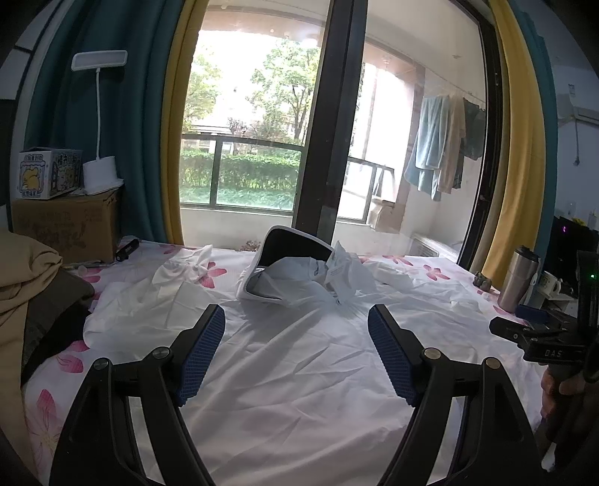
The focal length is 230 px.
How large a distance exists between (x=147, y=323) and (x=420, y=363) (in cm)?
31.2

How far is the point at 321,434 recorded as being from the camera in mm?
160

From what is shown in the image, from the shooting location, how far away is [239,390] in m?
0.194

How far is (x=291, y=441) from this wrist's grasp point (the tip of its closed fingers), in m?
0.142

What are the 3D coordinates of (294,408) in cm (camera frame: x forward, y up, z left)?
(18.7, -16.2, 0.3)

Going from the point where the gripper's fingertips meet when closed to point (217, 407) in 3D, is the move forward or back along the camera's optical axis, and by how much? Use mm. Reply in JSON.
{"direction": "forward", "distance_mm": 38}

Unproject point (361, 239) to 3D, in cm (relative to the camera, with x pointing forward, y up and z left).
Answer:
(221.5, 5.2, -62.5)

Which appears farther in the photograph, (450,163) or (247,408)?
(450,163)

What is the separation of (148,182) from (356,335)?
0.485m

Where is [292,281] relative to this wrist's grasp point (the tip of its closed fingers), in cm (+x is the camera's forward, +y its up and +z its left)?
(25.5, -2.7, 0.7)

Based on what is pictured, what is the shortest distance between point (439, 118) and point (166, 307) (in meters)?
1.710

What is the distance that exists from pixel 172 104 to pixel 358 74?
1.611 ft

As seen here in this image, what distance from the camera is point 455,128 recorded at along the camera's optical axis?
1103 mm

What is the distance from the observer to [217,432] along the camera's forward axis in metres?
0.144

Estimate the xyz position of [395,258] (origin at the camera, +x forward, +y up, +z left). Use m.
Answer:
(0.658, -0.043, -0.299)

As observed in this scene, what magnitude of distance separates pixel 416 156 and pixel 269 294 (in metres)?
1.646

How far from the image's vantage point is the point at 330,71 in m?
0.477

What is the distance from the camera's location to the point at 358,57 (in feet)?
1.577

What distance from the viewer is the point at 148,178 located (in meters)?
0.395

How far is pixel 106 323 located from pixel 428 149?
1759 millimetres

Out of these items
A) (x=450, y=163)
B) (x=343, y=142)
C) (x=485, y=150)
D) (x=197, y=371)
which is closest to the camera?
(x=197, y=371)

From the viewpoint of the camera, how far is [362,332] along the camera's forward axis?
316 millimetres

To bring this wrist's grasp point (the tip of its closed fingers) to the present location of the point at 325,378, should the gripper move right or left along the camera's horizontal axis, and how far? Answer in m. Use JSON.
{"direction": "right", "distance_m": 0.032}

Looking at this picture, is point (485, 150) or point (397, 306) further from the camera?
point (485, 150)

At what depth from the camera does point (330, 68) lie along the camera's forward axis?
47.3cm

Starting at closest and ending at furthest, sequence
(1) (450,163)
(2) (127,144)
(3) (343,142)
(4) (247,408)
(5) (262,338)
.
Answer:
(4) (247,408) → (5) (262,338) → (2) (127,144) → (3) (343,142) → (1) (450,163)

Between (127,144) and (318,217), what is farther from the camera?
(318,217)
